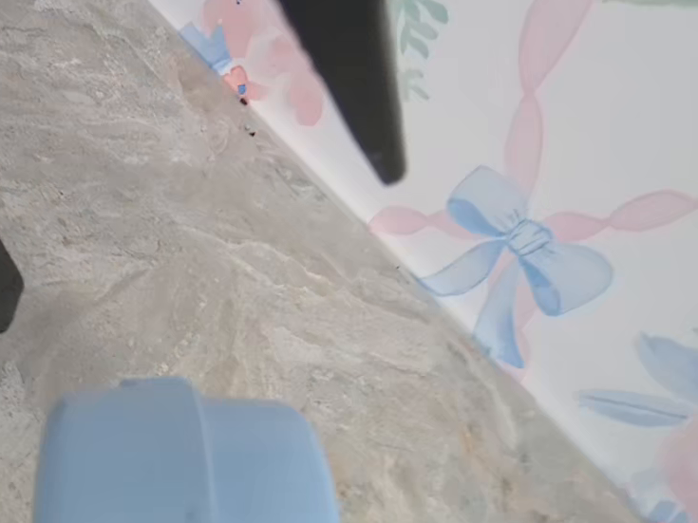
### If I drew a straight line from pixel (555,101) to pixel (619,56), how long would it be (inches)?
1.8 inches

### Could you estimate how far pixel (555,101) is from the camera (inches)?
21.6 inches

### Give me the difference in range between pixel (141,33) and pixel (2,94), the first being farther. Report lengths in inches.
5.5 inches

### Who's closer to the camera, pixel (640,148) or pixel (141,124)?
pixel (141,124)

